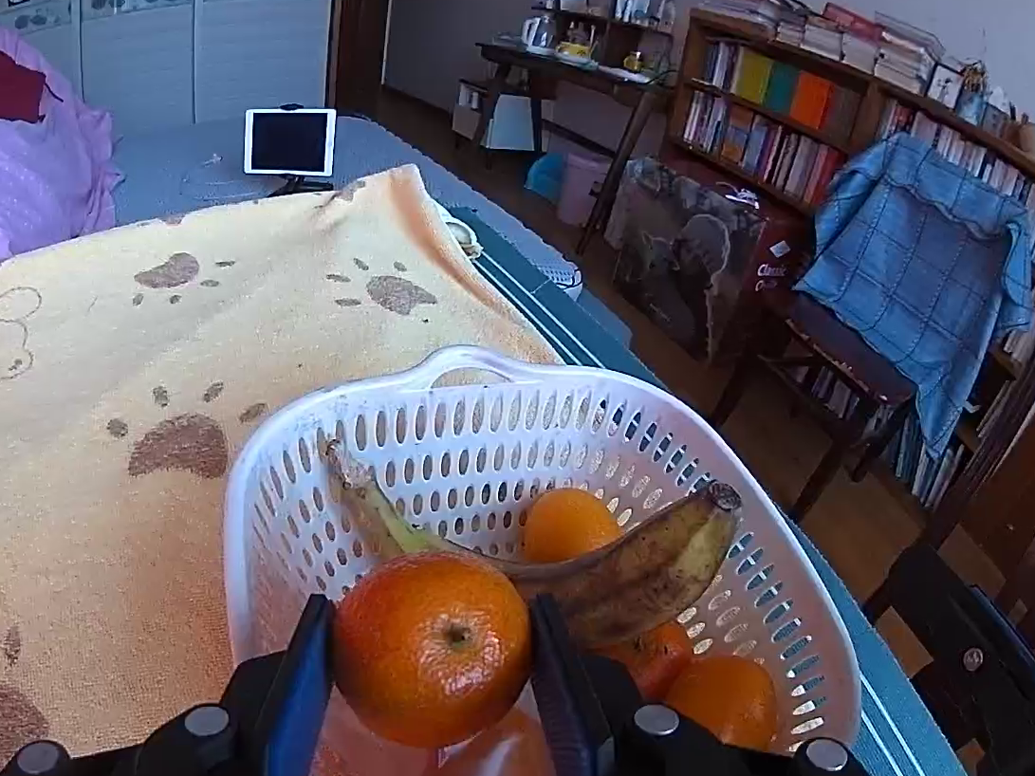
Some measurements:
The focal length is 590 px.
Since the banana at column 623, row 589 won't move, the basket at column 465, row 452 must go to the right in the image to meet it.
Measured against the small fruit at column 434, row 632, the banana falls to the right in the image.
the banana is the destination; in depth from the camera, the small fruit at column 434, row 632 goes farther
The vertical direction in the picture that takes the basket at column 465, row 452 to the small fruit at column 434, row 632 is down.
the basket at column 465, row 452 is the destination; in depth from the camera, the small fruit at column 434, row 632 goes farther
Sliding the basket at column 465, row 452 over to the banana would move it in the image in this vertical direction: down.
